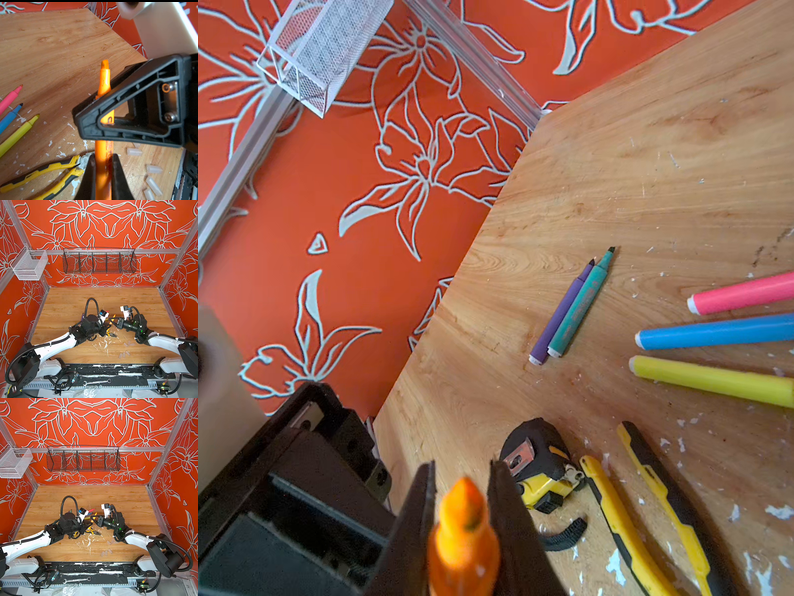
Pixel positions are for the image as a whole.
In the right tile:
**Question:** Compute the lateral displacement of the purple pen at pixel (562, 312) from the center of the fingertips.
**Answer:** right: 0.110 metres

**Question:** Give the along-axis distance from the fingertip plane to the purple pen at pixel (562, 312).
**Answer:** 0.244 metres

